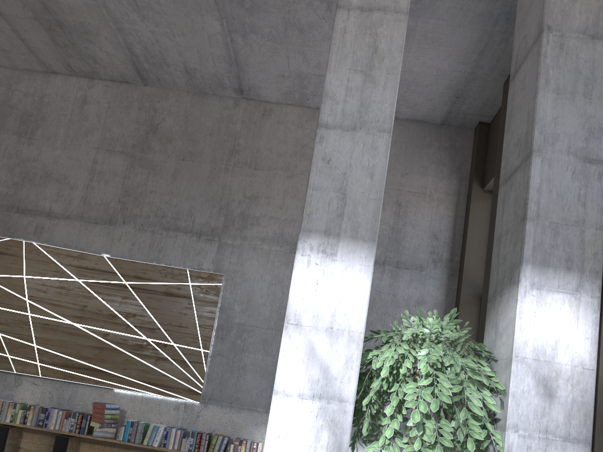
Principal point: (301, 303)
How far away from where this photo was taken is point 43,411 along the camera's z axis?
568cm

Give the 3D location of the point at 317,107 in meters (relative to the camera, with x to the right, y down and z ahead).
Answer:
(0.20, -2.46, 6.48)

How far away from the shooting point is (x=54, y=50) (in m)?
6.14

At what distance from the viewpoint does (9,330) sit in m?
5.89

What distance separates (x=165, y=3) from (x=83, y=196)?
249cm

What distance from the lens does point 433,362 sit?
2.43 metres

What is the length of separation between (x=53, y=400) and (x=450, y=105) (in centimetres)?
573

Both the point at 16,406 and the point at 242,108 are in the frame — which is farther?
the point at 242,108

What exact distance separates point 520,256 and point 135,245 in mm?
4788

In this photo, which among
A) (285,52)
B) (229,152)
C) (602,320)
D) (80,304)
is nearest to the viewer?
(602,320)

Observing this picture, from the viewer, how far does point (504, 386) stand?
2.60 m

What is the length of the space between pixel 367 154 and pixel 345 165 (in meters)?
0.13

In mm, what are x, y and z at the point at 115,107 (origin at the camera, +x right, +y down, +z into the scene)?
(-2368, -2489, 6561)

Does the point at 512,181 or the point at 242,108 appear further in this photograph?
the point at 242,108

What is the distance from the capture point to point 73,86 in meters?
6.63

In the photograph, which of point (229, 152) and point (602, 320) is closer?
point (602, 320)

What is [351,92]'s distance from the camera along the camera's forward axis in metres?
2.81

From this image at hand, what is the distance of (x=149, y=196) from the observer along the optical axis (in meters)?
6.35

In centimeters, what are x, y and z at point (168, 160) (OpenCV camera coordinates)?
(-166, -178, 642)

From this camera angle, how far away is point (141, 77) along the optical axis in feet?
21.1

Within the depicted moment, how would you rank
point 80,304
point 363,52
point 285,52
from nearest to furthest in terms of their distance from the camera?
point 363,52, point 285,52, point 80,304

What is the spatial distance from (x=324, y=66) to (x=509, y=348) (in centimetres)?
421

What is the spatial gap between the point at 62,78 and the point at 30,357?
3593mm
